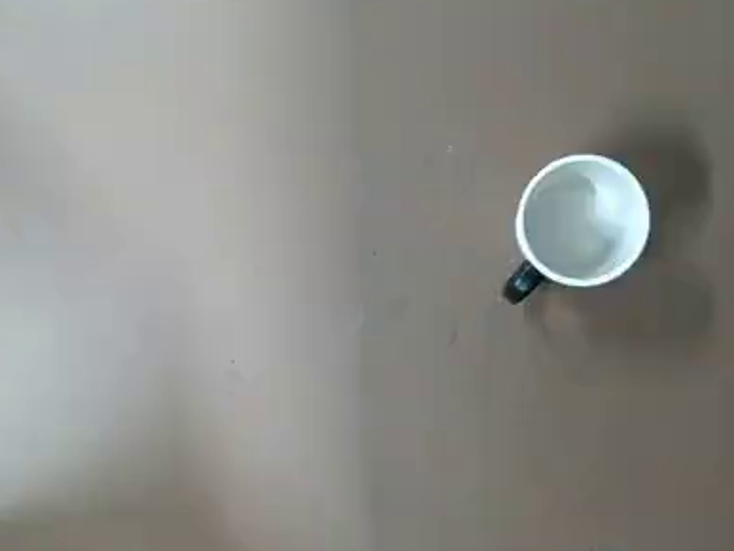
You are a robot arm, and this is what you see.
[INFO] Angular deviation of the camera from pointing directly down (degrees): 8
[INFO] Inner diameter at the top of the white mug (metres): 0.09
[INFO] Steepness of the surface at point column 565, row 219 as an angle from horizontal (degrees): 8
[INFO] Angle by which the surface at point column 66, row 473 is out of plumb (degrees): 90
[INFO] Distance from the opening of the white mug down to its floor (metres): 0.08
